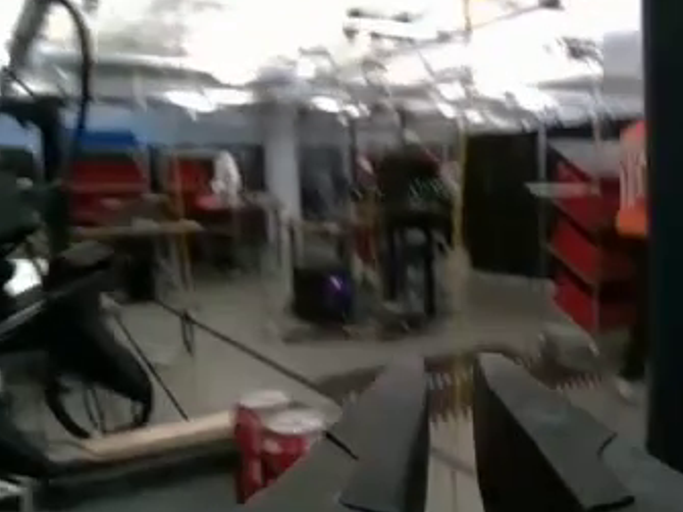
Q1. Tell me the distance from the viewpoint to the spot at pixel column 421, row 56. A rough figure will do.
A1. 468 centimetres

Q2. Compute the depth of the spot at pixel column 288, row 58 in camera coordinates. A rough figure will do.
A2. 478 centimetres

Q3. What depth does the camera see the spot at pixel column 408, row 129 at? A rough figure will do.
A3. 477 centimetres

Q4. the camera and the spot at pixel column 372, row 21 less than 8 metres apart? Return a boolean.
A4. true

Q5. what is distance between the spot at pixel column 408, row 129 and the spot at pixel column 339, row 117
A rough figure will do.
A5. 51 centimetres

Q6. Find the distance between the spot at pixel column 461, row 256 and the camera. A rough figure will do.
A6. 449 centimetres

